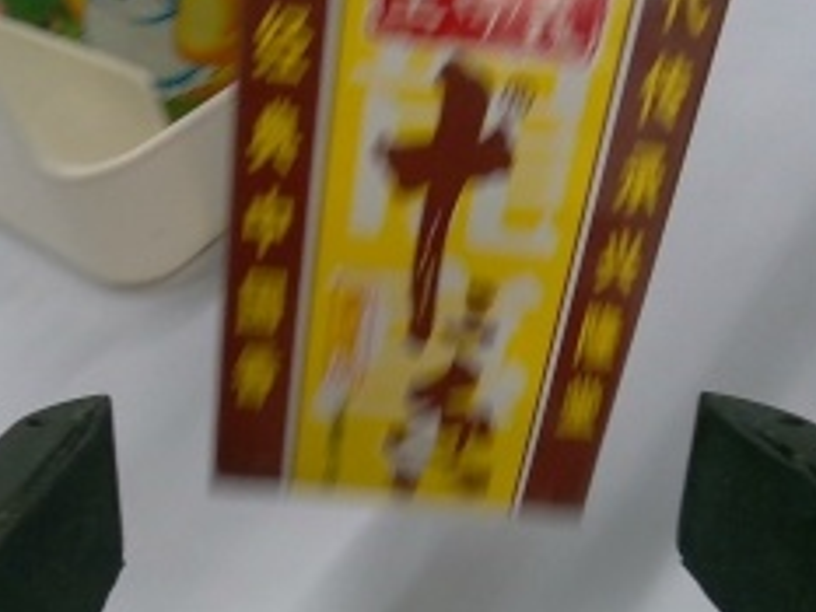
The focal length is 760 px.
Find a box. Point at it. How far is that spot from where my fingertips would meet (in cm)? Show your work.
Where the fingertips would meet: at (384, 446), depth ≈ 11.4 cm
Box: at (464, 110), depth ≈ 10.3 cm
Forward = object depth − fingertip depth = 10.3 − 11.4 = -1.1 cm
Right of the fingertips ≈ 1.0 cm
Down from the fingertips ≈ -4.6 cm
Distance = √(forward² + right² + down²) = √((-1.1)² + 1.0² + (-4.6)²) = 4.8 cm
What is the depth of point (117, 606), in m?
0.174
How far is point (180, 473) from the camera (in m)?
0.195
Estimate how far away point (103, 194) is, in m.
0.203
